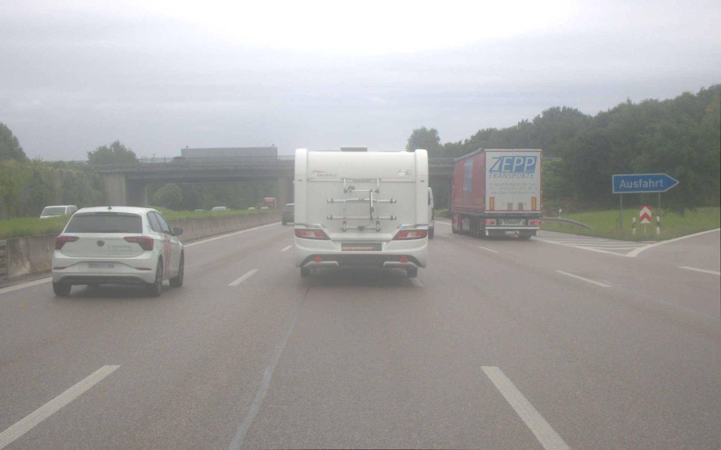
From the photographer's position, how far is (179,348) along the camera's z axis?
13.5 m

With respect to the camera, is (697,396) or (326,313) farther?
(326,313)

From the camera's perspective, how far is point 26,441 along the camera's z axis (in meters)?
8.17

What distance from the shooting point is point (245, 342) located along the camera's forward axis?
46.8ft

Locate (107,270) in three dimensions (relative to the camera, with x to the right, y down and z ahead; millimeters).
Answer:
(-3578, 706, 18378)

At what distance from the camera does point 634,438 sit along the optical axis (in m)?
8.47

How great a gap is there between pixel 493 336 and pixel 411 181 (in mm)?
7420

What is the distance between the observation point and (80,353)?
1302cm

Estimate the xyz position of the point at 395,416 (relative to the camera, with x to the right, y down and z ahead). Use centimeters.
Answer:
(27, 142, 939)

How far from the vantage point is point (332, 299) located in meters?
21.9

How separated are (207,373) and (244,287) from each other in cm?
1193

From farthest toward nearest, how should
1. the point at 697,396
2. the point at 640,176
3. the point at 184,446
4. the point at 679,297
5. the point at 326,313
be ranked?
the point at 640,176 > the point at 679,297 > the point at 326,313 > the point at 697,396 > the point at 184,446

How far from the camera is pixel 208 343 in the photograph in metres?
14.1

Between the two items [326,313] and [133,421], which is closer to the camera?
[133,421]

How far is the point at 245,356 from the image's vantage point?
42.2 feet

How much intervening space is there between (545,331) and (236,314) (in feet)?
14.7

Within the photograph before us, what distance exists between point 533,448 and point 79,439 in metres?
2.95

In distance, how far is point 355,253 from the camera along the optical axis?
2205 cm

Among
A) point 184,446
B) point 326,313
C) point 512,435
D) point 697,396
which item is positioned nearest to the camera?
point 184,446

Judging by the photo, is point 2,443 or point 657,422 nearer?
point 2,443

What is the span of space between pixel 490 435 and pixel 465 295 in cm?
1321

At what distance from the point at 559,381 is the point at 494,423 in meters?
2.21

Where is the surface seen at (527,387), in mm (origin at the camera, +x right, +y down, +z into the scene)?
(1412, 1380, 10703)
